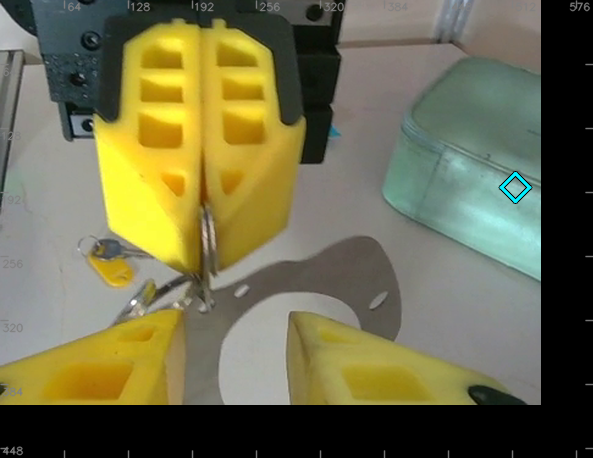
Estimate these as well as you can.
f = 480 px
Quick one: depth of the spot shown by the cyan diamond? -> 38.2 cm.
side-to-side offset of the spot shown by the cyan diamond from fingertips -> Right by 22.3 cm.
